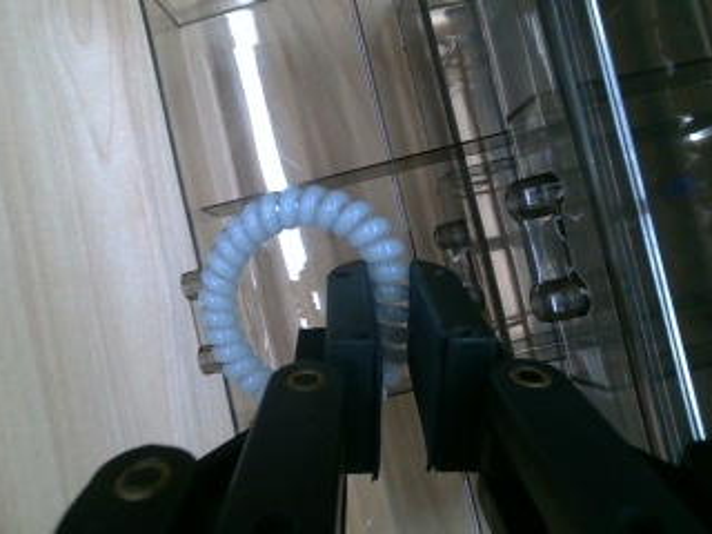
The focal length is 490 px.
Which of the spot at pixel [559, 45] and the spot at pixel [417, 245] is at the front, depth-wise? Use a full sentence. Comparing how far the spot at pixel [559, 45] and the spot at pixel [417, 245] are from the camera, the nearer is the spot at pixel [559, 45].
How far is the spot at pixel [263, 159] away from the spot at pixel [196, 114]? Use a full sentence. Measured in 3D, the distance from the spot at pixel [263, 159] to the spot at pixel [196, 114] is 1.3 inches.
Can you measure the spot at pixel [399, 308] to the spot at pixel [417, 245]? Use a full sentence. Measured point to point, the spot at pixel [399, 308] and the spot at pixel [417, 245] are 4.5 inches apart.
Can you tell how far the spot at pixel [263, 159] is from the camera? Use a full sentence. From where the picture was taken, the spot at pixel [263, 159] is about 7.9 inches away.
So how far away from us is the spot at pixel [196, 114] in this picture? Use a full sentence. Looking through the camera, the spot at pixel [196, 114] is about 7.8 inches away.
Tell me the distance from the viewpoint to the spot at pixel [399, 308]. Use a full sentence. From where the picture was taken, the spot at pixel [399, 308] is about 3.6 inches away.
